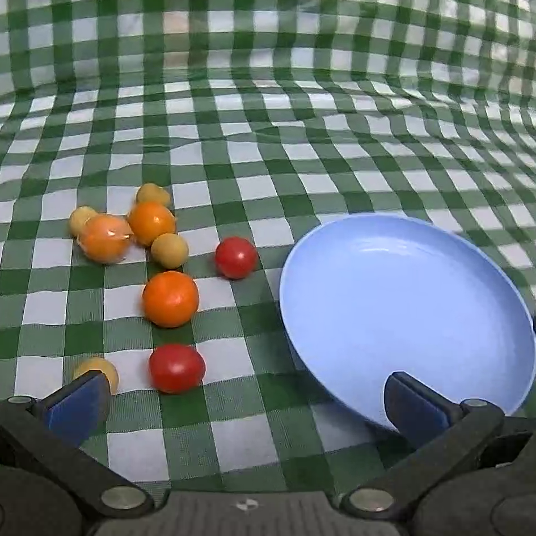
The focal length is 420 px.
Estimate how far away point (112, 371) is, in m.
0.244
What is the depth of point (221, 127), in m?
0.470
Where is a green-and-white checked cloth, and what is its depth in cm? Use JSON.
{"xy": [291, 62], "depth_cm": 57.1}
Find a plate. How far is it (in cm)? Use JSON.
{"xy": [379, 295], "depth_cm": 31.7}
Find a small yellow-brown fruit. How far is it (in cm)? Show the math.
Pixel: (168, 249)
Opposite edges: (155, 238), (184, 261)
Span in the image = √((184 − 155)² + (261 − 238)²) = 37 px
Real span ≈ 2.9 cm
Distance from the camera = focal length × real span ÷ span in the image = 420 × 2.9 ÷ 37 = 32.9 cm
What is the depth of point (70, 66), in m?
0.491
